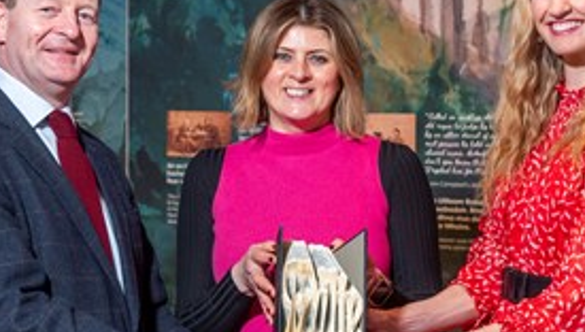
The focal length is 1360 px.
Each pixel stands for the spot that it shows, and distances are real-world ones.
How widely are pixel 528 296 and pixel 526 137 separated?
0.35 m

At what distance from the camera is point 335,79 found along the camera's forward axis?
3.10 m

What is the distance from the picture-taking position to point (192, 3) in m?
5.23

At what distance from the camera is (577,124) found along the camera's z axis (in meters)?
2.78

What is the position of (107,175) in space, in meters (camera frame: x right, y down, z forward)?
(-0.35, 0.02, 2.57)

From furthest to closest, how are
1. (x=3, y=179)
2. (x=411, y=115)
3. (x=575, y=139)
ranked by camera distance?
(x=411, y=115) → (x=575, y=139) → (x=3, y=179)

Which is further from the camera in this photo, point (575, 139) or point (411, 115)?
point (411, 115)

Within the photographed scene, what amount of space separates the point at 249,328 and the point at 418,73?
2.05 m

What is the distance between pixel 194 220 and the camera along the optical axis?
311cm

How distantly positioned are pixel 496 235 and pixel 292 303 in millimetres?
781

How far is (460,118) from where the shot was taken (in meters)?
4.80

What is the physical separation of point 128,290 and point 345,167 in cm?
77

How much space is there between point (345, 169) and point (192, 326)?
0.48m

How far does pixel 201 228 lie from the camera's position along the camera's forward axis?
3.10 metres

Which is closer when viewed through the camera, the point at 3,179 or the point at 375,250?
the point at 3,179

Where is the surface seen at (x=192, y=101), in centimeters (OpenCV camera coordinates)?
(-38, -25, 525)

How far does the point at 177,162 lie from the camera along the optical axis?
5.29m

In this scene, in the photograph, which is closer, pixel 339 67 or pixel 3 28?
pixel 3 28

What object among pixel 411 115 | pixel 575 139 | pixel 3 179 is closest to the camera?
pixel 3 179

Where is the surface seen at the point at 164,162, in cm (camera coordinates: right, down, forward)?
(-50, -1, 532)

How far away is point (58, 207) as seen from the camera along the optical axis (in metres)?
2.32

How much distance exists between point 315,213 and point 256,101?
0.33 meters

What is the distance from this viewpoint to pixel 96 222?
2.40 meters
